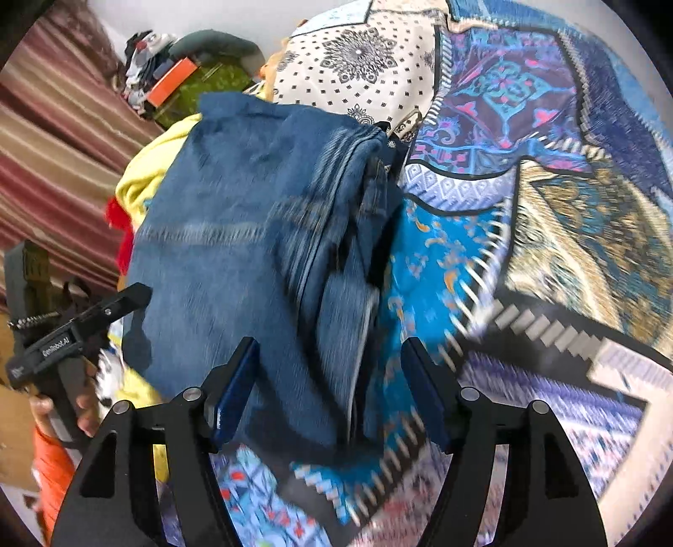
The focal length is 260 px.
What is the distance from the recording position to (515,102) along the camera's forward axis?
0.161m

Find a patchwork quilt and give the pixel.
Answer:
[547, 219]

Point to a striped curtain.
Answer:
[51, 139]

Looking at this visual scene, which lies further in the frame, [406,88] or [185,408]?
[406,88]

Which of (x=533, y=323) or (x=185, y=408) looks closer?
(x=185, y=408)

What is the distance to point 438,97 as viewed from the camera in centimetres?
22.5

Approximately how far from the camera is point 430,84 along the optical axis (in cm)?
24.3

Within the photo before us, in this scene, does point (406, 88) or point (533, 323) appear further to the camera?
point (406, 88)

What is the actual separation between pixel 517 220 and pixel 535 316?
60 millimetres

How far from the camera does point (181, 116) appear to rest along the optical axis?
982mm

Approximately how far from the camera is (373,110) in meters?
0.266

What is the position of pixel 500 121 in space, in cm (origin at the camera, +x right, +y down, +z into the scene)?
(16.4, -15.1, 17.0)

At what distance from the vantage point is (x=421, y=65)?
23.5 centimetres

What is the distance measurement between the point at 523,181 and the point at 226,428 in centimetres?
20.4

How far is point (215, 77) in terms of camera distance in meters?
0.968

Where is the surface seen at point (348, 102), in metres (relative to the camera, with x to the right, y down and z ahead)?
(0.026, -0.224, 0.270)

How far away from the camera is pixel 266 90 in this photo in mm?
281

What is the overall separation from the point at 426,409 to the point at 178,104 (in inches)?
57.51

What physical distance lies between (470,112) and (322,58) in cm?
20.9
